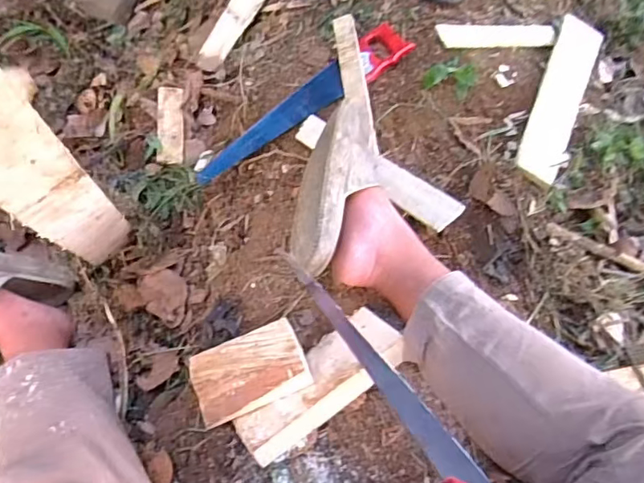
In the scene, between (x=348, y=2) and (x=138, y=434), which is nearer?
(x=138, y=434)

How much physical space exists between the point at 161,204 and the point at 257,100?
0.272 metres

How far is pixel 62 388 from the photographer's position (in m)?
0.697

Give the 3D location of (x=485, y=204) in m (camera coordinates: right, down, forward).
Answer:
(0.264, -0.060, 0.866)

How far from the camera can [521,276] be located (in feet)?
2.708

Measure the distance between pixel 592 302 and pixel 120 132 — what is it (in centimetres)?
94.1

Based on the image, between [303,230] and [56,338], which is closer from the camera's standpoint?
[303,230]

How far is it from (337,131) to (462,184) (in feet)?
0.832

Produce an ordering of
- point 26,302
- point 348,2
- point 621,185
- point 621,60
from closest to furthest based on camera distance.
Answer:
point 26,302 → point 621,185 → point 348,2 → point 621,60

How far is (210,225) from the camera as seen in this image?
38.60 inches

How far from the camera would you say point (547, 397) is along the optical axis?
0.582 metres

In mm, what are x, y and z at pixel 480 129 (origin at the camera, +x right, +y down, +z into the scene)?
(275, -194, 931)

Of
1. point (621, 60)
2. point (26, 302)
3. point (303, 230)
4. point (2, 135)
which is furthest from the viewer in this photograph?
point (621, 60)

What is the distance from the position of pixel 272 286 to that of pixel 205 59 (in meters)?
0.676

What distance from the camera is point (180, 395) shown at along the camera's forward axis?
71.2 centimetres

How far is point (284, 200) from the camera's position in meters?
0.867

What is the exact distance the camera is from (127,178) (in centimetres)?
108.2

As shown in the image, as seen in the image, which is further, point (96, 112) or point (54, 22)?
point (54, 22)

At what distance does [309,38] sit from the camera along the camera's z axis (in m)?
1.109

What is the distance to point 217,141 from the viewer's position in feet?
3.610

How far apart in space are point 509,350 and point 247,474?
1.110ft

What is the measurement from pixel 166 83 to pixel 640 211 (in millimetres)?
994

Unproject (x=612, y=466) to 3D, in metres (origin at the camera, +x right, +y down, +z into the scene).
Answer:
(0.289, 0.224, 0.535)
